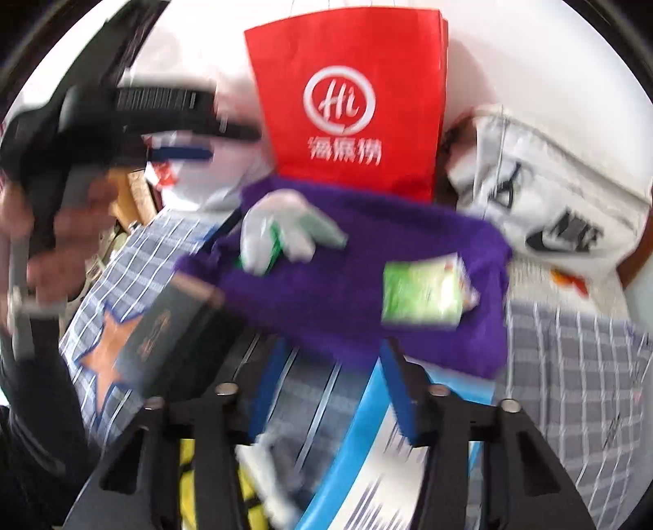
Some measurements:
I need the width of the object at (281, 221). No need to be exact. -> 99 millimeters
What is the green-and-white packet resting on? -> The purple cloth
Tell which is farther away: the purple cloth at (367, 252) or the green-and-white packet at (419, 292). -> the purple cloth
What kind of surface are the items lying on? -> They are lying on a grey checked fabric with white lines and a star design.
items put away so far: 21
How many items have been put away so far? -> So far, 21 items have been put away.
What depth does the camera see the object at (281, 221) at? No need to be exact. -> 262 millimeters
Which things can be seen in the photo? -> There is a red bag with white lettering, a purple cloth, a green-and-white packet, a crumpled white and green item, a dark box, a white bag with black designs, and a hand holding a black device.
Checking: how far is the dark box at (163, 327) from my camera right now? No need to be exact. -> 185 millimeters
